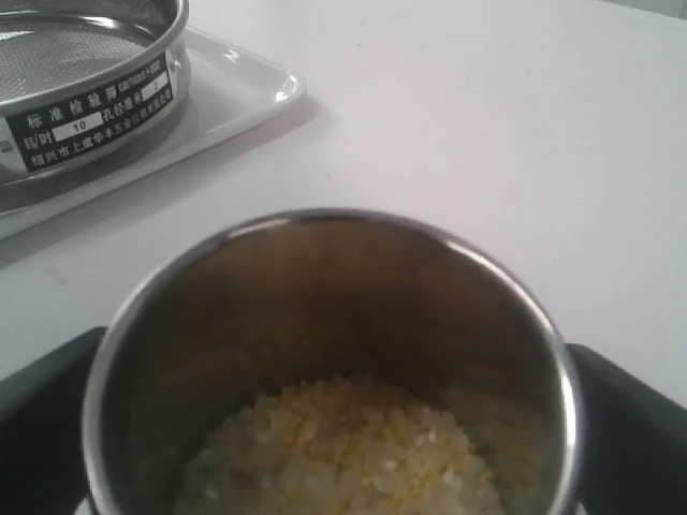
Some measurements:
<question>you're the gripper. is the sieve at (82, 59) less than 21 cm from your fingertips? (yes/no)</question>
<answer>No</answer>
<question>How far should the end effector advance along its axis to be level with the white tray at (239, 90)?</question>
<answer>It's 23.3 cm.</answer>
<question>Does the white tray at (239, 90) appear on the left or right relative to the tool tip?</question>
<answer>My answer: left.</answer>
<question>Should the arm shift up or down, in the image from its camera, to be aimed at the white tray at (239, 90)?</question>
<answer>Up.</answer>
